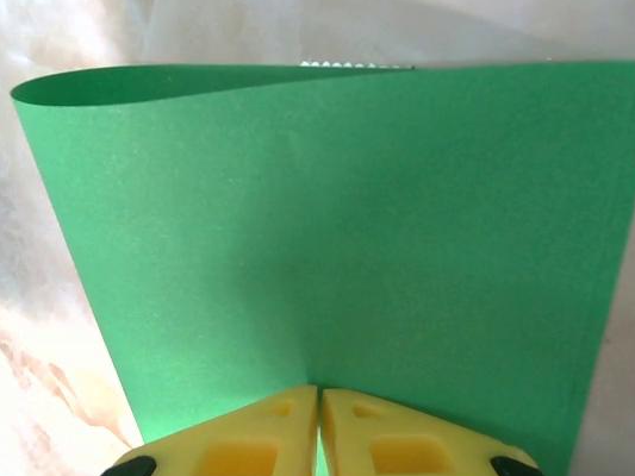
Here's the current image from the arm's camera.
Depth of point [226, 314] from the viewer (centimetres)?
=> The camera is 9.8 centimetres from point [226, 314].
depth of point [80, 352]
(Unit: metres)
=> Somewhere near 0.144 metres.
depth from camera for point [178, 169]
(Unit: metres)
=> About 0.088 metres.
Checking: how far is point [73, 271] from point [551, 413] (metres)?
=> Just about 0.119 metres.
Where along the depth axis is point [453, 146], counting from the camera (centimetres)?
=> Looks like 6.2 centimetres.
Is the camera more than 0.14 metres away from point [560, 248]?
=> Nope
